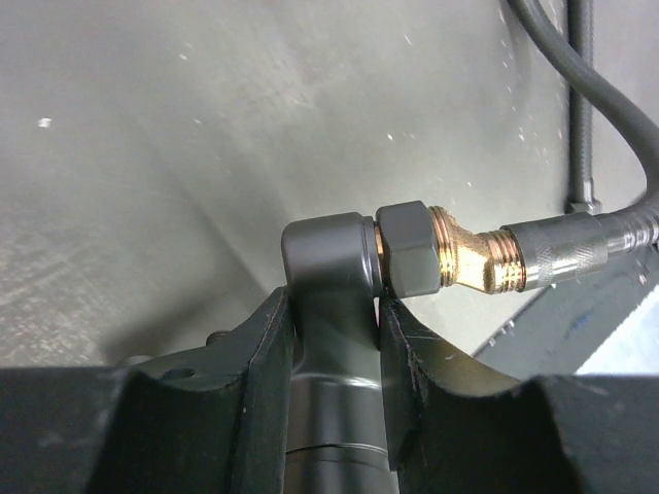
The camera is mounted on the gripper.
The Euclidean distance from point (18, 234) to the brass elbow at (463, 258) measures 18.0 cm.
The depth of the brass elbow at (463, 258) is 11.7 cm.
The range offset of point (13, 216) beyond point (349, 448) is 5.2 cm.
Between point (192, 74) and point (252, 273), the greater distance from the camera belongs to point (252, 273).
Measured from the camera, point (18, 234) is 16.9 cm away.
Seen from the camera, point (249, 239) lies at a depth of 21.6 cm.
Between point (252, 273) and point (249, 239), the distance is 1.9 cm.
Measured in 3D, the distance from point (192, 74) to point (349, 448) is 16.8 cm.
